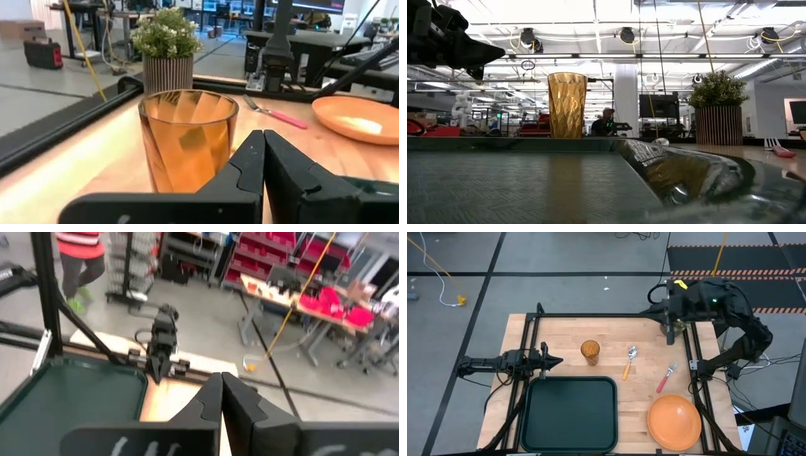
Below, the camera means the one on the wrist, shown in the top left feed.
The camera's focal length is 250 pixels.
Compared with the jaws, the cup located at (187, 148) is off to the left.
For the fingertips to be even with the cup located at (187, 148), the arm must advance 8.0 centimeters.
